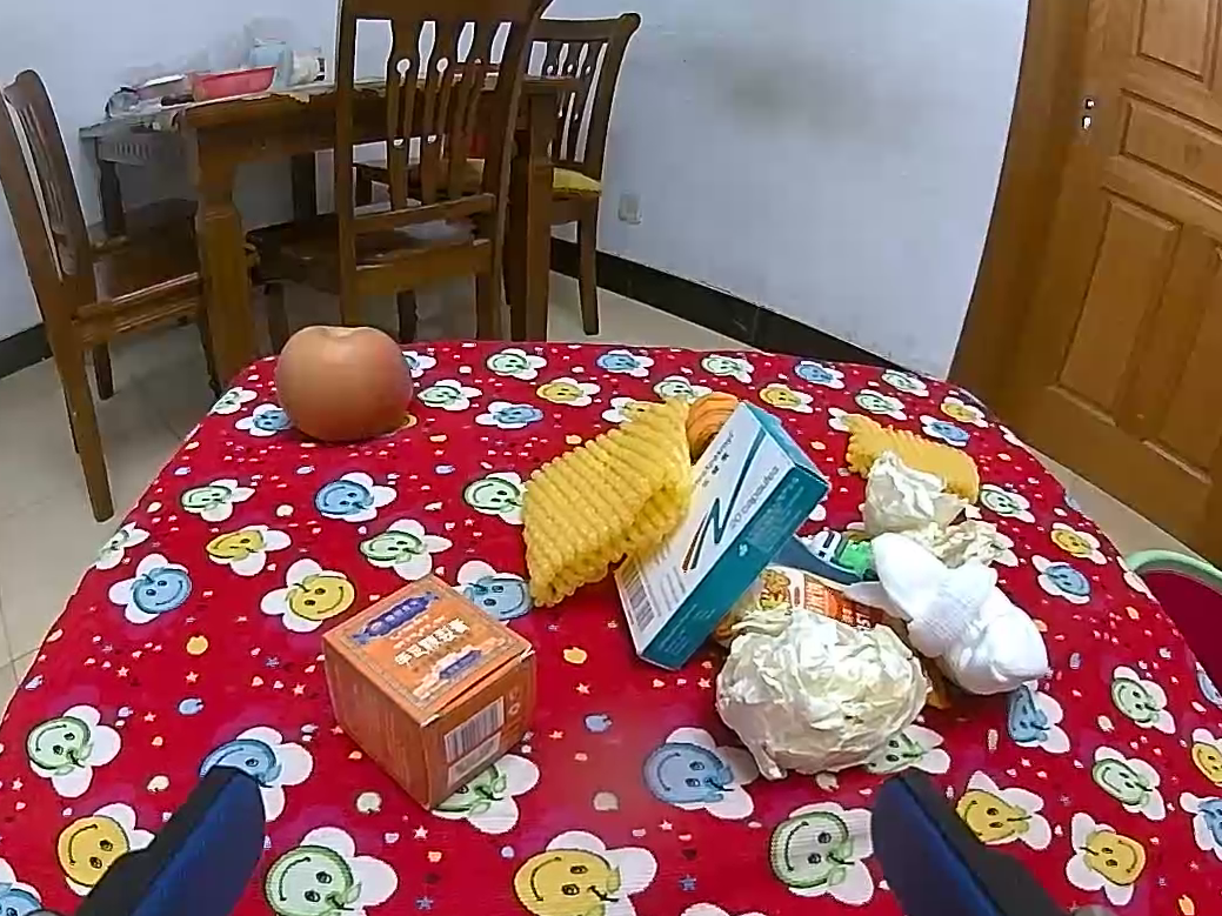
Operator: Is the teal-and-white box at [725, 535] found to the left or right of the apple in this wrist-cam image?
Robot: right
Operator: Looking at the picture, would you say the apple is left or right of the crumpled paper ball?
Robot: left
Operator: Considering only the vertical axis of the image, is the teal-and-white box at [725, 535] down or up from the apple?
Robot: down
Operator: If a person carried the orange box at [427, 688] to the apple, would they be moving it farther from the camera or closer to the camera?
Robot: farther
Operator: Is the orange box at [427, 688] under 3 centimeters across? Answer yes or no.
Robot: no
